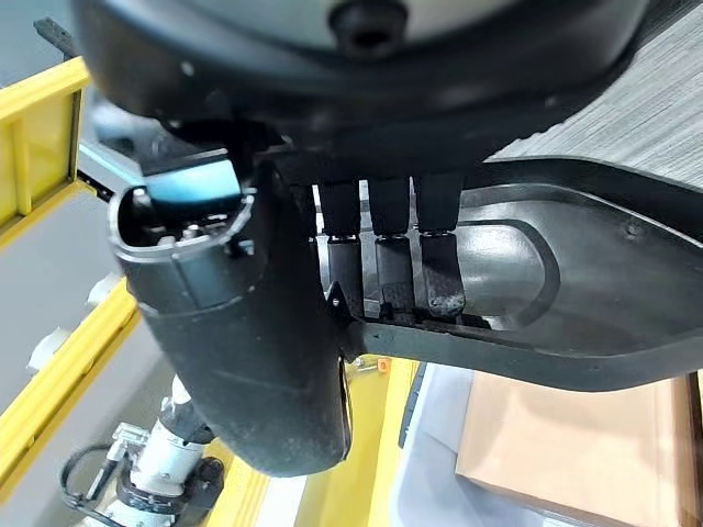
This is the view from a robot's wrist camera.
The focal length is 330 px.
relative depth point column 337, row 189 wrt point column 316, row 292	3.6 cm
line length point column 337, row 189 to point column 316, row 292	5.0 cm
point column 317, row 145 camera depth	6.1 cm
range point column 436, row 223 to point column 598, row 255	8.8 cm
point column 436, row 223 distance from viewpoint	11.8 cm
